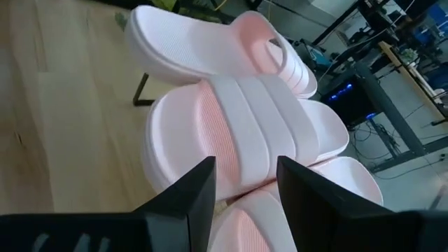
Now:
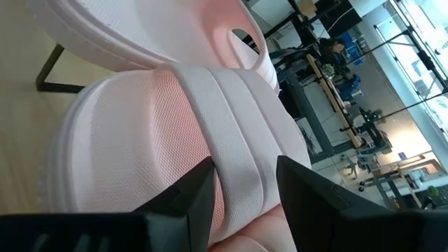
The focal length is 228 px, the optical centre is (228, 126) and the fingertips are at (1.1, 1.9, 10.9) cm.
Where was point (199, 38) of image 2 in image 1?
[237, 53]
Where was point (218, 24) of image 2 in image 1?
[256, 38]
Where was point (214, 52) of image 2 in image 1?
[253, 63]
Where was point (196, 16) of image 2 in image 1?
[236, 37]
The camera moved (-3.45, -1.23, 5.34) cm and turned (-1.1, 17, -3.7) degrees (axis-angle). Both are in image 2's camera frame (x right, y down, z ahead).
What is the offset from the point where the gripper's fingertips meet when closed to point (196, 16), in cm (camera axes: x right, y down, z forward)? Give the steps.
In image 1: (236, 37)
Lens distortion: small
Corrected for the turn = (236, 37) rotated by (1.1, -17, 3.7) degrees = (173, 28)
Parallax in x = 173 - 196 = -23 px
Pixels from centre = 173 - 228 = -55 px
Depth = (focal length × move right - pixels from centre × move ahead) / parallax = (228 × (-3.45) - (-55) × 5.34) / (-23) = (-786.6 - (-293.7)) / (-23) = -492.9 / (-23) = 21.4 cm
Right of the camera = (x - centre x) × depth / focal length = (196 - 228) × 21.4 / 228 = -3.0 cm
Down from the camera = (y - centre y) × depth / focal length = (16 - 126) × 21.4 / 228 = -10.3 cm
From the fingertips = (right, down, depth) - fingertips = (-3.0, -10.3, 21.4) - (1.1, 1.9, 10.9) = (-4.1, -12.2, 10.5) cm
Would the fingertips close on that exact spot? no
